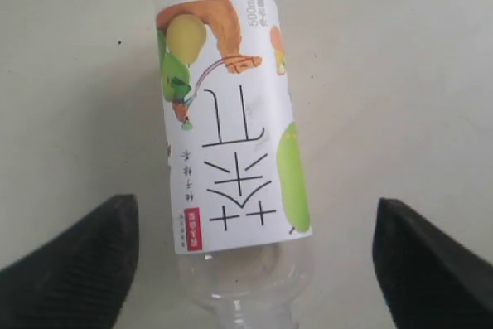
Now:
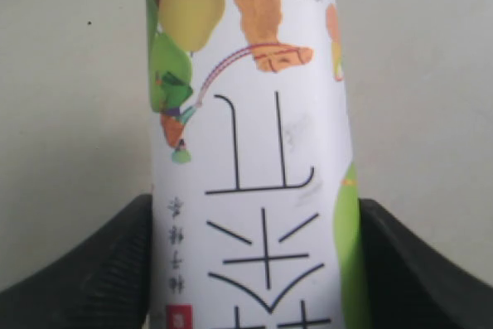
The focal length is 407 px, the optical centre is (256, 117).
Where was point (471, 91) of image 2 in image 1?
[467, 106]
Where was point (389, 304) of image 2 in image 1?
on the gripper
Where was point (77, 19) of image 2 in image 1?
[104, 37]
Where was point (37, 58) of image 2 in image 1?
[67, 72]
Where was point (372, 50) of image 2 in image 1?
[376, 68]
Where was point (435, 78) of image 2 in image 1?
[434, 94]
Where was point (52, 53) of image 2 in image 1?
[81, 68]
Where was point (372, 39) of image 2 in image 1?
[376, 58]
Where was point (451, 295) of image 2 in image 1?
on the gripper
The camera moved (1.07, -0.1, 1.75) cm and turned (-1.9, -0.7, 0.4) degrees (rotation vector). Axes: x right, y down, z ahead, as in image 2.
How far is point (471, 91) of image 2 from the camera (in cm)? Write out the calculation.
Same point in image 1: (467, 106)
Lens distortion: small
Corrected for the turn = (467, 106) rotated by (1.9, 0.7, -0.4) degrees = (474, 91)
Shift in x = 474 − 471 = 3 px, too small to triangulate
Depth by eye ≈ 22.5 cm
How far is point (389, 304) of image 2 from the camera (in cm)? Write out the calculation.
Same point in image 1: it moves with the camera, so can't triangulate
Depth by eye ≈ 9.1 cm
